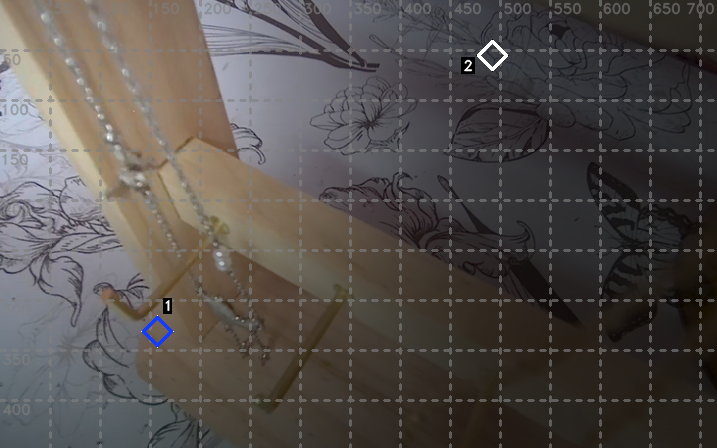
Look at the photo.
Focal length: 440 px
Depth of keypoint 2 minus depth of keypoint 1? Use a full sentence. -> Keypoint 2 is more remote from the camera than keypoint 1 by 11.7 cm.
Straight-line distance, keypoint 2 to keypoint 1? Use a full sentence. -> Keypoint 1 lies at a distance from keypoint 2 of about 25.5 cm.
